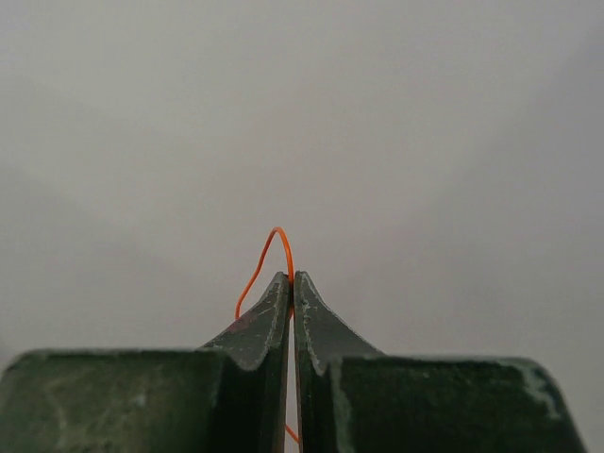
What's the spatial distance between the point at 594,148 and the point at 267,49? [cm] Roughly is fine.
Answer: 29cm
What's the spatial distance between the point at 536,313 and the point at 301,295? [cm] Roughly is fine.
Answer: 34cm
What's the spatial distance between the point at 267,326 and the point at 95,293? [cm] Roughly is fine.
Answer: 45cm
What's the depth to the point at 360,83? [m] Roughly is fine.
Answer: 0.32m
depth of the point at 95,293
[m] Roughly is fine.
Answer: 0.46m
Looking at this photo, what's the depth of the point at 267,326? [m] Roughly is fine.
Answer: 0.09m
